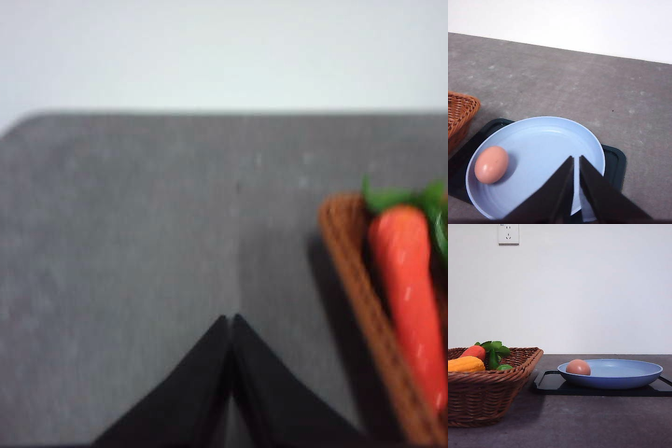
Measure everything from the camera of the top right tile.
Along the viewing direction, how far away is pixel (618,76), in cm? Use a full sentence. Pixel (618,76) is at a depth of 57.3 centimeters.
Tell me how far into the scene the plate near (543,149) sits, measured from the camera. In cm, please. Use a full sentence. Along the camera's viewing axis, the plate near (543,149) is 36.2 centimeters out.
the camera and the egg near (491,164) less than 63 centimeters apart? yes
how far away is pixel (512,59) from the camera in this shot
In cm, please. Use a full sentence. The camera is separated from pixel (512,59) by 67.1 centimeters.
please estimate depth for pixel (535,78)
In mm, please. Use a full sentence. The z-distance from the camera to pixel (535,78) is 572 millimeters.
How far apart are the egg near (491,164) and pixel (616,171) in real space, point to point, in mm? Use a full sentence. A straight line from the egg near (491,164) to pixel (616,171) would be 185 millimeters long.
